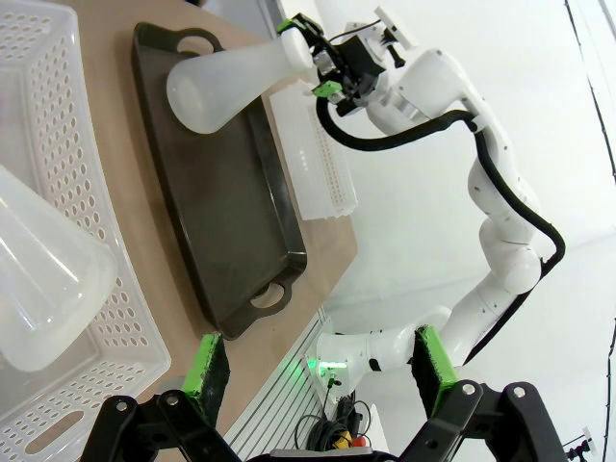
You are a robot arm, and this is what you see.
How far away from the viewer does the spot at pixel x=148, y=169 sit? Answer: Estimated at 13.7 inches.
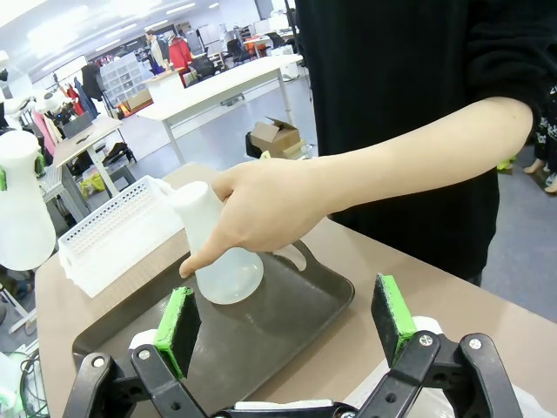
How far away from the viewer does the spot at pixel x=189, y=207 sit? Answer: Estimated at 14.2 inches.
